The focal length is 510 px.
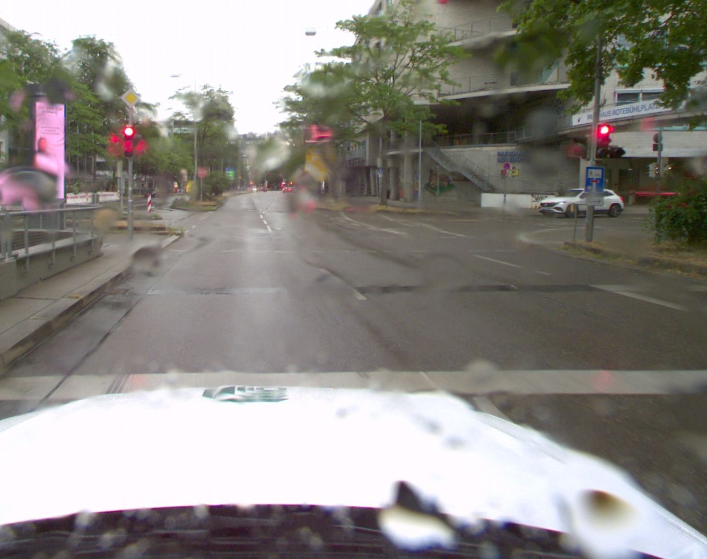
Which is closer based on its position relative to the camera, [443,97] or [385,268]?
[385,268]

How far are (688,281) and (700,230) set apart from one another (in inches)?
123

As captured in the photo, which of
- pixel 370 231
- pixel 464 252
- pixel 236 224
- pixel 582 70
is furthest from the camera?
pixel 236 224

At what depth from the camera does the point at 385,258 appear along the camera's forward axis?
12.1 meters

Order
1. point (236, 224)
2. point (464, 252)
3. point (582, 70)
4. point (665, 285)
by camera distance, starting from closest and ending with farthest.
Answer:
point (665, 285) → point (464, 252) → point (582, 70) → point (236, 224)

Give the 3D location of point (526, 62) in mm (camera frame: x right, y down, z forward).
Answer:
(5147, -6607, 16490)

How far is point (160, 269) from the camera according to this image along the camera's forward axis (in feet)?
32.4

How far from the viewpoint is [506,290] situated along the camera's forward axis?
8.63m

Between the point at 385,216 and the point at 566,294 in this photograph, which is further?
the point at 385,216

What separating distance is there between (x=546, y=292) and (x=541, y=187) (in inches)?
1397

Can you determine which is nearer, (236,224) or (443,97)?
(236,224)

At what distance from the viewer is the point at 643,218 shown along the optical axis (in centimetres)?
1334

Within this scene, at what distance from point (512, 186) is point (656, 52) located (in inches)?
982

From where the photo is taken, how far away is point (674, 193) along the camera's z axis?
1334cm

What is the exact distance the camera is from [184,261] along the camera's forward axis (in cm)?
1084

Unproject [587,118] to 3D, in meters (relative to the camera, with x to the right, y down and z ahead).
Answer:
(13.13, -9.36, 32.44)

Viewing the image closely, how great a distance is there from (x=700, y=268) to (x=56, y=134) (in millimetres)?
17384

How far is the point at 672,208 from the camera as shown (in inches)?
500

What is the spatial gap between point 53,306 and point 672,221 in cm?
1243

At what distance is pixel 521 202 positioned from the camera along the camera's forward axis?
40057 millimetres

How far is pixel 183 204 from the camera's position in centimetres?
4034

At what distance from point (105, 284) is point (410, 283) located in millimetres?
4983

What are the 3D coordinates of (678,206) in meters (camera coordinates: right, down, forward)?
(6.59, -1.66, 12.55)
